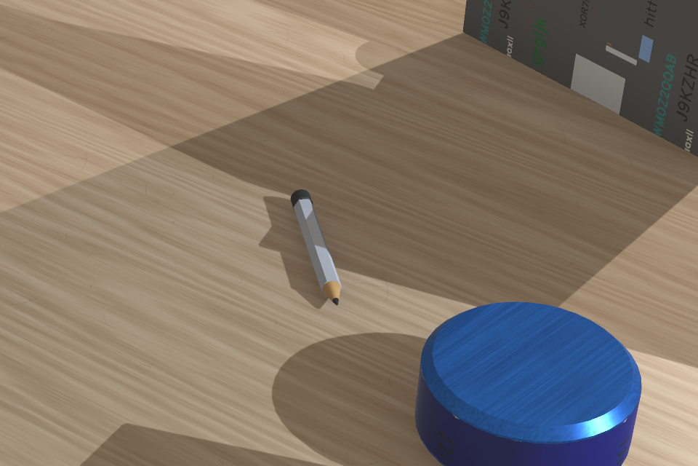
distance from camera to pixel 494,344 (metres)?
=> 0.661
What's the camera depth reading for the can located at 526,389 (metres)?
=> 0.639
Less than 0.3 m from the camera: is that where the pencil located at 316,245 is? (Y/N)
=> N.
